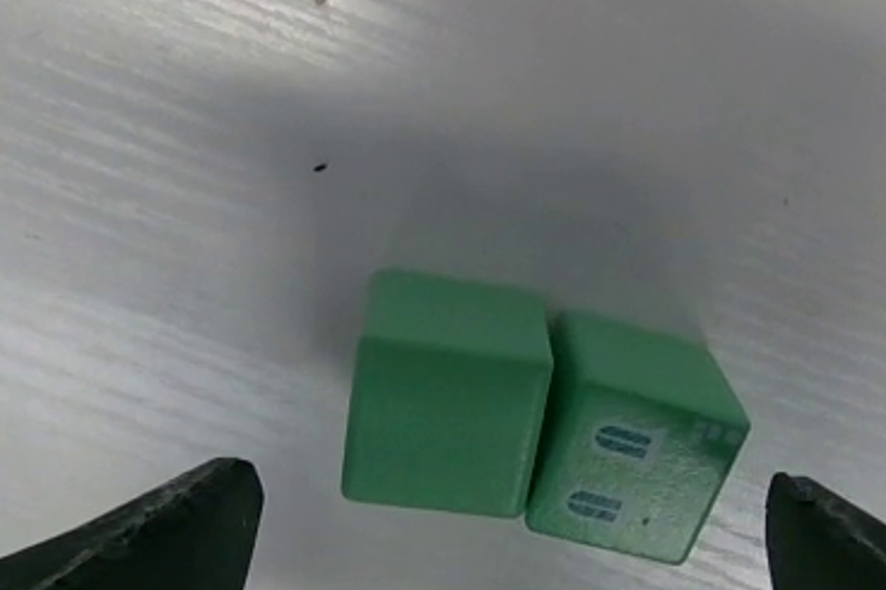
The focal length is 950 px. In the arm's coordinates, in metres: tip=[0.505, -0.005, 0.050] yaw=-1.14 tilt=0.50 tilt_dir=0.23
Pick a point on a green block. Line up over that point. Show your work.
Green block: pixel (451, 384)
Where the gripper would land: (504, 479)
Offset right in the image ~ -0.007 m
Offset up in the image ~ 0.018 m
Image right, in the arm's axes = (cos(yaw), sin(yaw)) = (cos(-1.14), sin(-1.14)) = (0.418, -0.909)
Image up, in the arm's axes = (-sin(yaw), cos(yaw)) = (0.909, 0.418)
Move = offset right * image right + offset up * image up = -0.007 * (0.418, -0.909) + 0.018 * (0.909, 0.418) = (0.013, 0.014) m
New position = tip + move = (0.505, -0.005) + (0.013, 0.014) = (0.518, 0.009) m
Distance to move = sqrt(0.013**2 + 0.014**2) = 0.019 m
Lined up before the move (within 0.02 m)? 0.019 < 0.02, so yes
